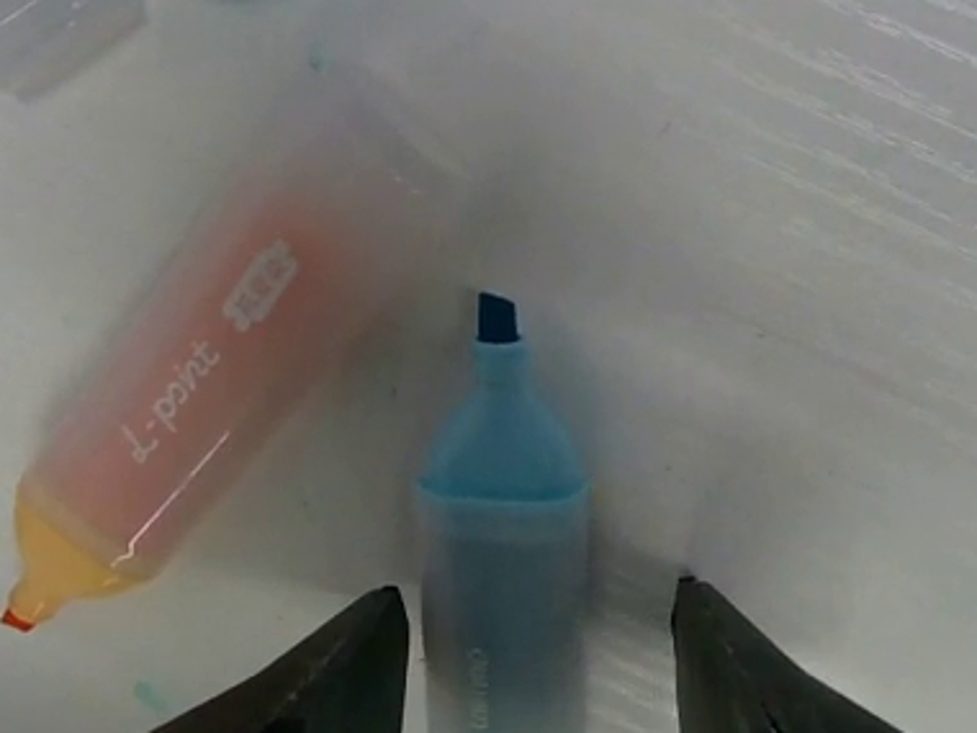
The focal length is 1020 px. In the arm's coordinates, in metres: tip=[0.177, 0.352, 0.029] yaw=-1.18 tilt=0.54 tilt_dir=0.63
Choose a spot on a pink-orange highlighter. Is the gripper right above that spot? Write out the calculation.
Pink-orange highlighter: at (281, 276)
Going straight down, the gripper lands at: (540, 609)
Error right in the image ≈ -0.031 m
Error up in the image ≈ 0.049 m
Image right, in the arm's axes = (cos(yaw), sin(yaw)) = (cos(-1.18), sin(-1.18)) = (0.381, -0.925)
Image up, in the arm's axes = (-sin(yaw), cos(yaw)) = (0.925, 0.381)
Move = error right × image right + error up × image up = -0.031 × (0.381, -0.925) + 0.049 × (0.925, 0.381) = (0.034, 0.047) m
New position = tip + move = (0.177, 0.352) + (0.034, 0.047) = (0.211, 0.399) m
Distance to move = √(0.034² + 0.047²) = 0.058 m
Lined up (within 0.02 m)? 0.058 ≥ 0.02, so no
